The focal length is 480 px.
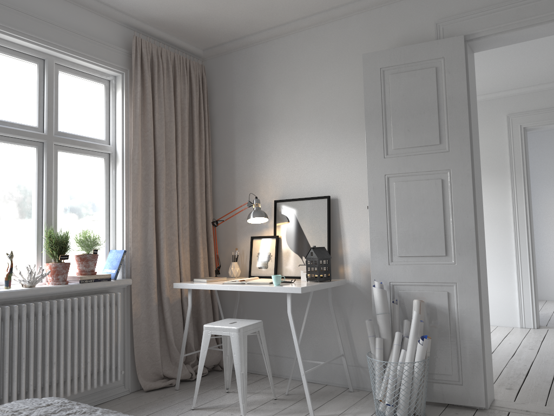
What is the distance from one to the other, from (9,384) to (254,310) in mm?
1819

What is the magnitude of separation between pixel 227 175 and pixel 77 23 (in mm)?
1619

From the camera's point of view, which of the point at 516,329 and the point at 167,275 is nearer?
the point at 167,275

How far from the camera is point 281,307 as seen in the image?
3.81 meters

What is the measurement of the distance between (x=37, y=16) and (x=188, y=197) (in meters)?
1.65

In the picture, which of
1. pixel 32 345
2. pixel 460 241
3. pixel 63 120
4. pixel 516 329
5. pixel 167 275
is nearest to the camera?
pixel 32 345

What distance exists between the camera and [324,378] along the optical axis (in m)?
3.57

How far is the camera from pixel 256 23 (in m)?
3.80

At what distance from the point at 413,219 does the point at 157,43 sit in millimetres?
2486

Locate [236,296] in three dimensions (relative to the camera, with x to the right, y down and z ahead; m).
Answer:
(-0.35, 0.76, 4.06)

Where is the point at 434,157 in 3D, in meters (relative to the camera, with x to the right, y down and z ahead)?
(1.02, -0.32, 3.11)

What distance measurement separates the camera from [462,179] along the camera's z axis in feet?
9.95

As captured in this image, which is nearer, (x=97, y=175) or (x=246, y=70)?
(x=97, y=175)

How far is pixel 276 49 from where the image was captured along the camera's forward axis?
13.0 ft

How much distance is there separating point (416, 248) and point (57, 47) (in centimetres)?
270

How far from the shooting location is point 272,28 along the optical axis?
388cm

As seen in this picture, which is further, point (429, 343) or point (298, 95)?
point (298, 95)

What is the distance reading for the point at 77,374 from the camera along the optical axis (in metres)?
3.06

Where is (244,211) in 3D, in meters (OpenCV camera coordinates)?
(-0.28, 0.04, 4.05)

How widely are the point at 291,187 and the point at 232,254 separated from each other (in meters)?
0.81

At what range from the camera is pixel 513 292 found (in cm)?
562

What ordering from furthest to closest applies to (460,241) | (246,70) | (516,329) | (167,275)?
(516,329) > (246,70) > (167,275) > (460,241)

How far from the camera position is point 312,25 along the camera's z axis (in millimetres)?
3753
